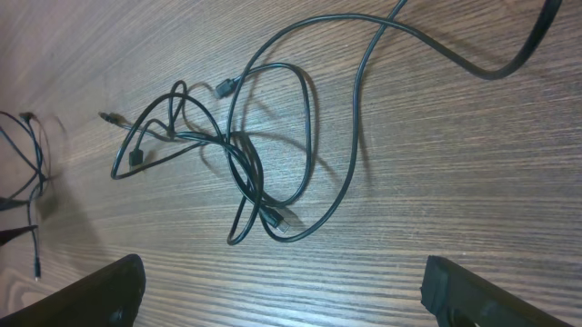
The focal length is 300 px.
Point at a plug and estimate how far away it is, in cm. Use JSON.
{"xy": [269, 213], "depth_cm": 23.2}
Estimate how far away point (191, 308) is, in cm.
29.9
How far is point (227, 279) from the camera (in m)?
0.27
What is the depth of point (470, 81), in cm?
16.1
